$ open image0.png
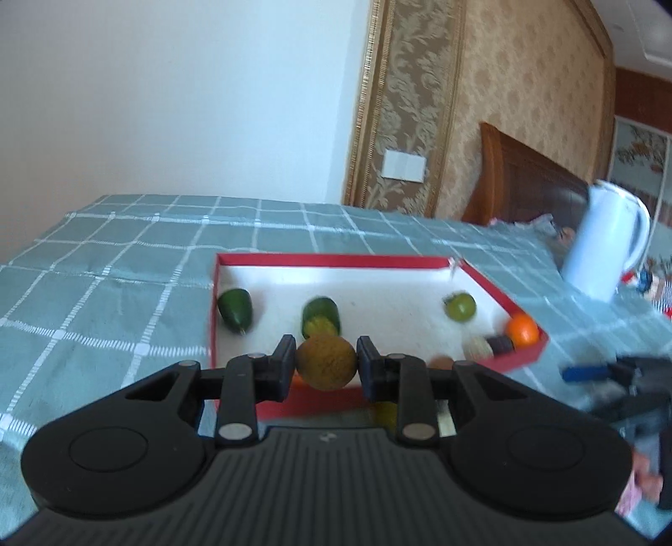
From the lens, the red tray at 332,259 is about 36.0 cm away.
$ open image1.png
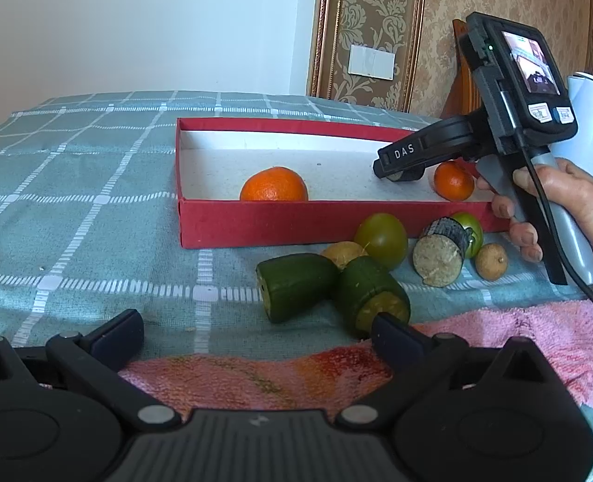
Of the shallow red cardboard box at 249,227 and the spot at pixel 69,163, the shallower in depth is the shallow red cardboard box at 249,227.
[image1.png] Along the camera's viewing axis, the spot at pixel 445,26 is 103.5 cm out.
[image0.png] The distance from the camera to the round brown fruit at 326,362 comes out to 13.0 cm.
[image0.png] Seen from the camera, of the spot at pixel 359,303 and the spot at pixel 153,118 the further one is the spot at pixel 153,118.
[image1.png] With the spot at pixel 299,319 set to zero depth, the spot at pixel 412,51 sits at 80.6 cm.
